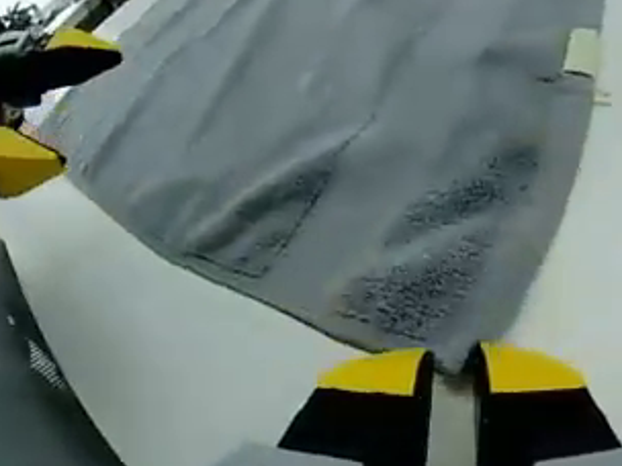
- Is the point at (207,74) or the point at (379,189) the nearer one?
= point at (379,189)
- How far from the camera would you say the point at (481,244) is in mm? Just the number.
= 144
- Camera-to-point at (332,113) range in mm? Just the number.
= 223
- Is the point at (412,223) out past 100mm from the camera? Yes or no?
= Yes.
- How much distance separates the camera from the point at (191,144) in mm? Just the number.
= 276
